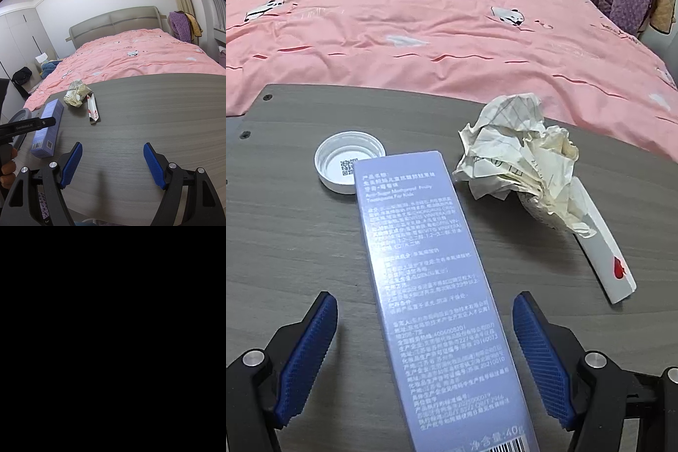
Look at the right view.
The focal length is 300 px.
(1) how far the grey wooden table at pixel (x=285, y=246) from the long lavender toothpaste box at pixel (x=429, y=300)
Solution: about 3.3 in
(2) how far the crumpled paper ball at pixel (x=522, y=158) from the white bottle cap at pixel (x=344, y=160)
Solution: about 3.9 in
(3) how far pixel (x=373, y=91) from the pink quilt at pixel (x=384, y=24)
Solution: about 14.6 in
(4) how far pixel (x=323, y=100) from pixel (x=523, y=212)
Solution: about 6.4 in
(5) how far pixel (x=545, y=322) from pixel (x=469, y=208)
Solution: about 3.6 in
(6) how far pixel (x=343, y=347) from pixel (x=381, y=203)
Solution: about 2.7 in
